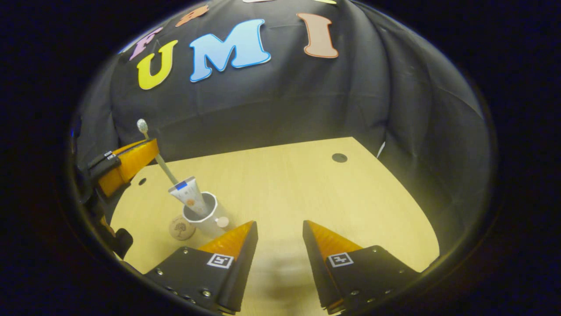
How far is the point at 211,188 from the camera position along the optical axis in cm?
40.1

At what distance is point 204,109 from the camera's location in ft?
1.667

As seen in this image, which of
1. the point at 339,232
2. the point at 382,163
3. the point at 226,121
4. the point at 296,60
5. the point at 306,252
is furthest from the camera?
the point at 382,163

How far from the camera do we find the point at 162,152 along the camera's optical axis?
59.3 cm

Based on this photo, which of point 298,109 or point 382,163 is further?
point 382,163

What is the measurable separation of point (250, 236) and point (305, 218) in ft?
0.727

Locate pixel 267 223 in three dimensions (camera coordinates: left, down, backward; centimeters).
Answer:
(3.1, 16.1, -30.1)

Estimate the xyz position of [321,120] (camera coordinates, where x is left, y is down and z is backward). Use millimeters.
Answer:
(-177, -207, -584)

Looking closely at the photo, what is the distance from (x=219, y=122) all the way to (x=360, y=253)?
2.088 ft

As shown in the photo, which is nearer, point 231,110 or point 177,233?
point 177,233

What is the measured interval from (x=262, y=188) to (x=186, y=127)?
495mm

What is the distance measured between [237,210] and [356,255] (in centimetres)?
32.4

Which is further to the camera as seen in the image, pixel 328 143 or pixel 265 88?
pixel 328 143

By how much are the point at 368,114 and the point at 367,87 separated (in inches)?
6.07

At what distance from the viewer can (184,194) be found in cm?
17.9

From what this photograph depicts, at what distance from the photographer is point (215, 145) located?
60.3cm

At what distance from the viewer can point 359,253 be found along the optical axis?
0.215 ft

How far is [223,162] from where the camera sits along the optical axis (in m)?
0.520

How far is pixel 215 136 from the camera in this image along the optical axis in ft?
1.910

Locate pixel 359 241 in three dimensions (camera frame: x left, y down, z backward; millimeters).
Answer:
(-170, 194, -225)

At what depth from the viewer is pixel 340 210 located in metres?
0.304

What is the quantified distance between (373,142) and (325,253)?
29.26 inches

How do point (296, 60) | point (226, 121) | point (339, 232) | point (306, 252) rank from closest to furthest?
point (306, 252) < point (339, 232) < point (296, 60) < point (226, 121)
